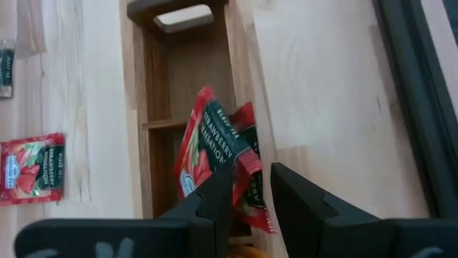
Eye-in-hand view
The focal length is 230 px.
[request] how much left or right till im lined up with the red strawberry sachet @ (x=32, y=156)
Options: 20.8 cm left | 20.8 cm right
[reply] 20.8 cm left
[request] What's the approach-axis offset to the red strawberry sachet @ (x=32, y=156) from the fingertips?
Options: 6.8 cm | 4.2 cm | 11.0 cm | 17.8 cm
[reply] 11.0 cm
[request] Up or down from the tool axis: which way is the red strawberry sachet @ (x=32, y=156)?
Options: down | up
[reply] down
